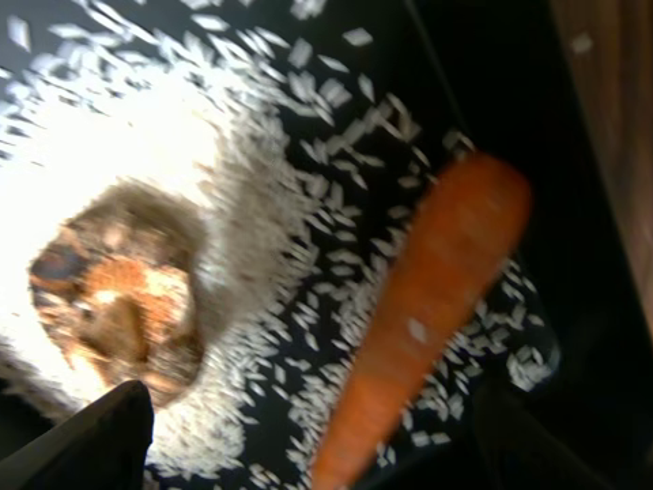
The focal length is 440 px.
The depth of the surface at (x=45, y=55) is 10.8cm.
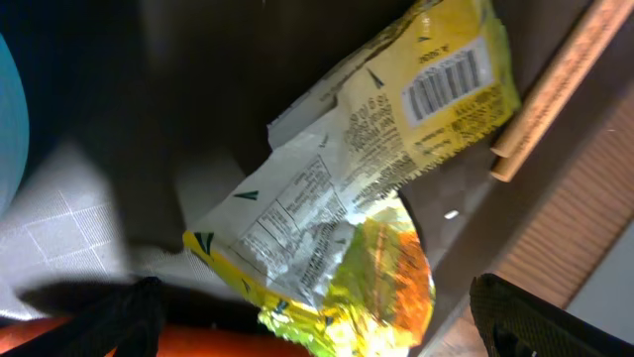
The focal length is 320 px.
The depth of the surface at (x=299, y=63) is 10.0cm.
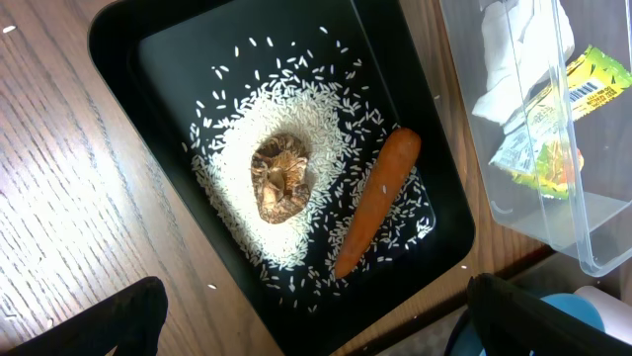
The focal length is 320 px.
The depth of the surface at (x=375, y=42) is 25.0cm.
